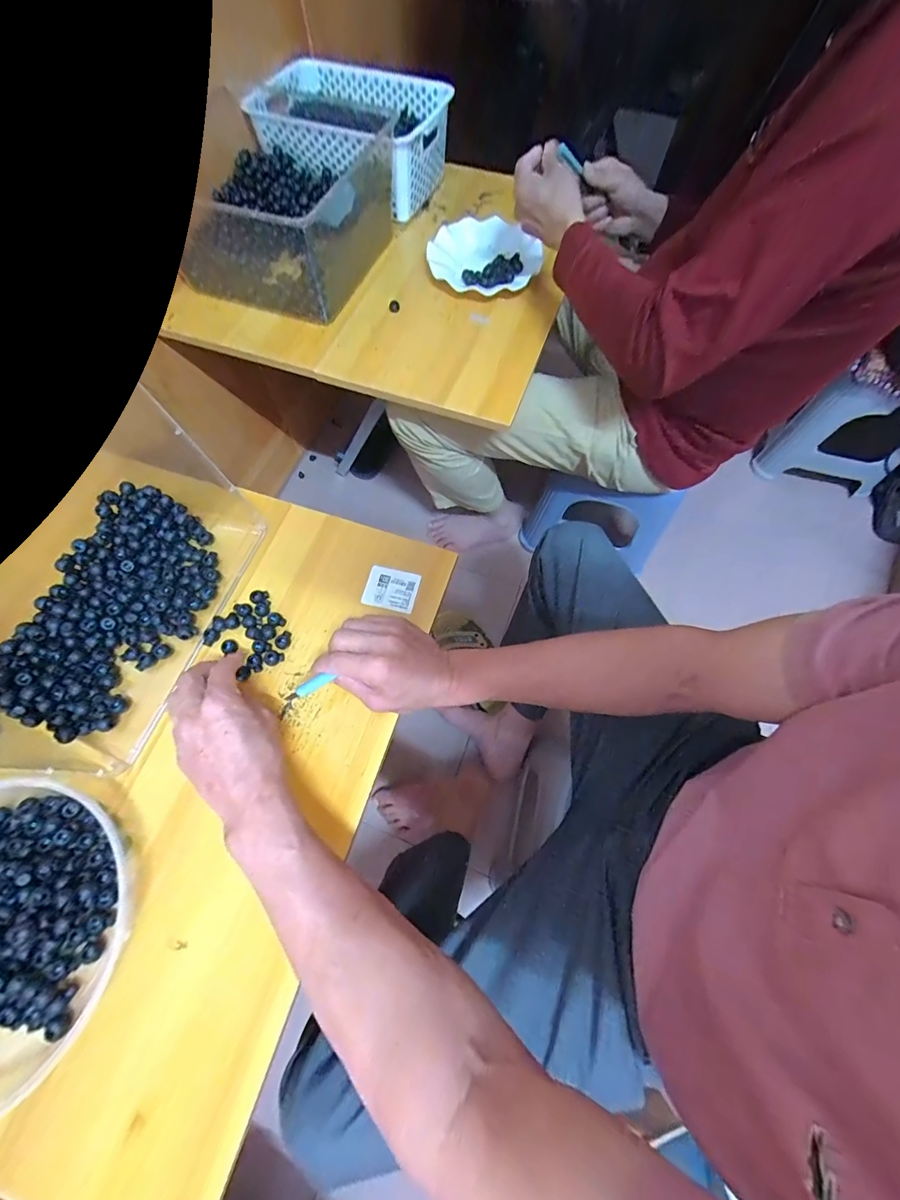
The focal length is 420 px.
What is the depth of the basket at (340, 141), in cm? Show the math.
Opposite edges: (254, 85), (437, 188)
Actual span ≈ 35.6 cm
Span in the image = sqrt((437 - 254)^2 + (188 - 85)^2) = 210 px
Depth = focal length * actual span / span in the image = 420 * 35.6 / 210 = 71.2 cm
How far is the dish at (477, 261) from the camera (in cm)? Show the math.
Opposite edges: (425, 256), (543, 256)
Actual span ≈ 18.8 cm
Span in the image = 543 - 425 = 118 px
Depth = focal length * actual span / span in the image = 420 * 18.8 / 118 = 66.9 cm
